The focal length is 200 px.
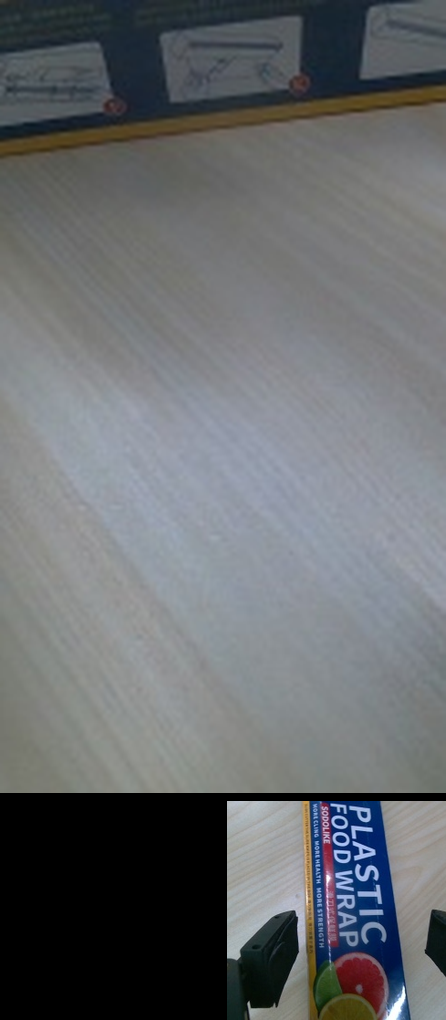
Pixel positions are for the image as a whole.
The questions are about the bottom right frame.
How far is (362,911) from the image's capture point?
0.338 ft

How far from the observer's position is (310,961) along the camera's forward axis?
3.81 inches

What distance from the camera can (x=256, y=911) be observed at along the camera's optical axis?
15.3 cm

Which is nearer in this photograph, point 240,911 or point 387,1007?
point 387,1007

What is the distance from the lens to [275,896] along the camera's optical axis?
6.16 inches

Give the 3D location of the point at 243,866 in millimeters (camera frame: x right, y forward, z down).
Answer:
(-73, 160, -35)

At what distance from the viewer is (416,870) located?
0.573 ft

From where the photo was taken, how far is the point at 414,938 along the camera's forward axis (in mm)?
160

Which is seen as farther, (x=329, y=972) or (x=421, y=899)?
(x=421, y=899)

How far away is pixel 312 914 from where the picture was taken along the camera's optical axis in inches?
4.00

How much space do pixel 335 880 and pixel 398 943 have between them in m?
0.047

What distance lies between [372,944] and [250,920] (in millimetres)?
98

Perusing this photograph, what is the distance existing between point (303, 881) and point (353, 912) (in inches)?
2.88

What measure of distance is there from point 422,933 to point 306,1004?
0.348 feet

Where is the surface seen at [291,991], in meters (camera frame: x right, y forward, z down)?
(-0.032, 0.142, 0.057)

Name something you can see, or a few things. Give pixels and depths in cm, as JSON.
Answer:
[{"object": "box", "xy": [360, 956], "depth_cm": 9.7}]

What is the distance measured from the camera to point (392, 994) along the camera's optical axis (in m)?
0.095

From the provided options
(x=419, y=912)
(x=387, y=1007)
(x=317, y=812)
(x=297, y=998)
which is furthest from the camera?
(x=419, y=912)
